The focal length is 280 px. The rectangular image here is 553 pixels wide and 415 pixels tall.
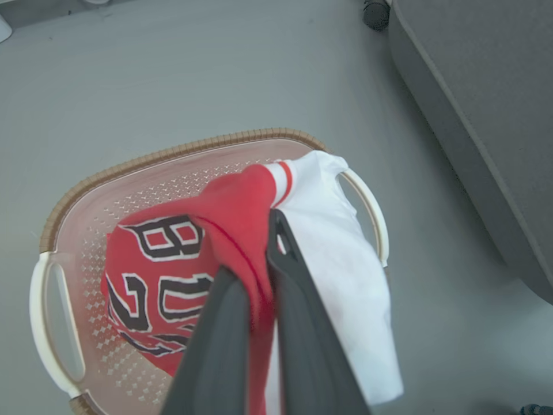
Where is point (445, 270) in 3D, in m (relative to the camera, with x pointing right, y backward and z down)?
(0.273, -0.462, 0.102)

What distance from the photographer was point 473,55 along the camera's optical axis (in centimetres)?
34.2

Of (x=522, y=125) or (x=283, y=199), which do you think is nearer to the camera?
(x=283, y=199)

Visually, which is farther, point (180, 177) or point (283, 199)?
point (180, 177)

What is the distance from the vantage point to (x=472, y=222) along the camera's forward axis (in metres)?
0.491

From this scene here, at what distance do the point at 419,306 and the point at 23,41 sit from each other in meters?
0.765

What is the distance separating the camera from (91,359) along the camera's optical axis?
0.234 metres

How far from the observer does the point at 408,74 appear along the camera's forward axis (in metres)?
0.468

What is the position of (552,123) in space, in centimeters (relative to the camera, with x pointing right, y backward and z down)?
(29.3, -29.1, -9.0)

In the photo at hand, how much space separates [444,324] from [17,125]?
71.3cm

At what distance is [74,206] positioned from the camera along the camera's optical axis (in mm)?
244

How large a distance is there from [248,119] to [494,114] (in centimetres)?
34.0

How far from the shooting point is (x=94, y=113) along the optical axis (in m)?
0.415

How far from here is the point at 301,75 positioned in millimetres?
505

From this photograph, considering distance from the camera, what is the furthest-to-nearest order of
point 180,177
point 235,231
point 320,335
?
point 180,177
point 235,231
point 320,335

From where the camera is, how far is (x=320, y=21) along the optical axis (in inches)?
21.51

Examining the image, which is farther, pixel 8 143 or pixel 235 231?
pixel 8 143

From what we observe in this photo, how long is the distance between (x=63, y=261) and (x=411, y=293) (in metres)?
0.452

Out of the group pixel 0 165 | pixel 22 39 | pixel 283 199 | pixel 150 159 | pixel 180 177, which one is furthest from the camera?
pixel 22 39

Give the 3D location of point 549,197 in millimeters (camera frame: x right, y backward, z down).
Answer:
(312, -318, -11)

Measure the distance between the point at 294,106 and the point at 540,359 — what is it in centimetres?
58.5

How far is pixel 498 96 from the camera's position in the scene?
13.05 inches

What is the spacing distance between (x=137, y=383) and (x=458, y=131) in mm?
496
